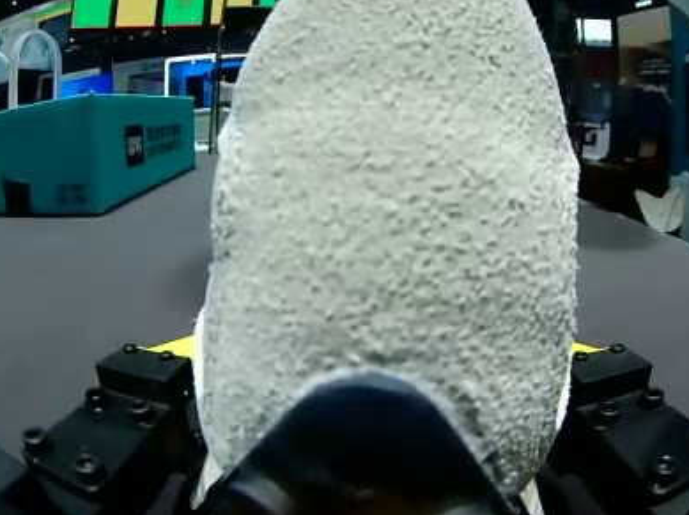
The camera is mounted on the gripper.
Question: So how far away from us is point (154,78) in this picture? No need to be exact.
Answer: Roughly 436 cm.

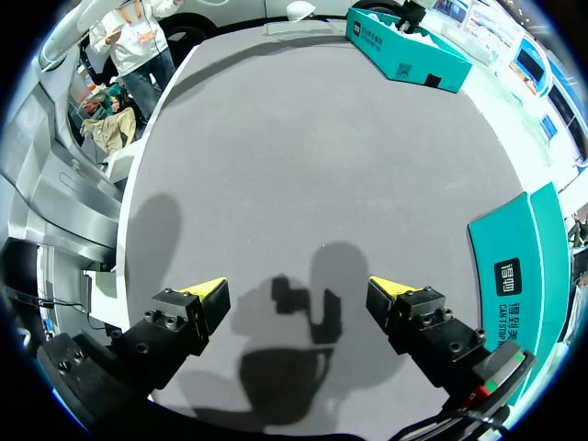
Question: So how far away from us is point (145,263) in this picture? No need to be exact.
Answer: Roughly 24 cm.

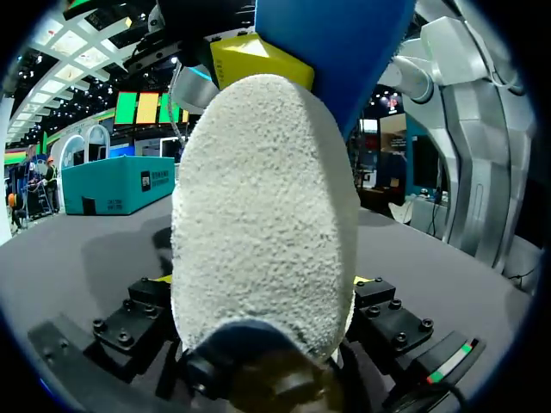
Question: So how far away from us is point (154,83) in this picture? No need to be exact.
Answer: Roughly 377 cm.

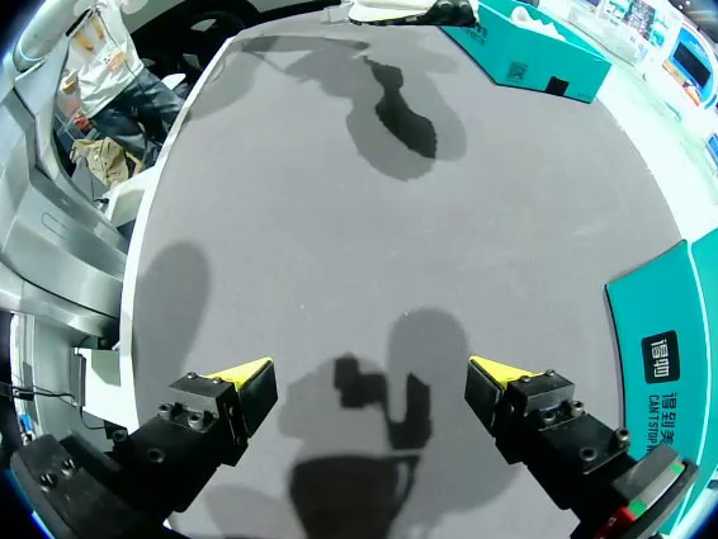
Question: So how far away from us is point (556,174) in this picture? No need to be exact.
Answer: Roughly 29 cm.

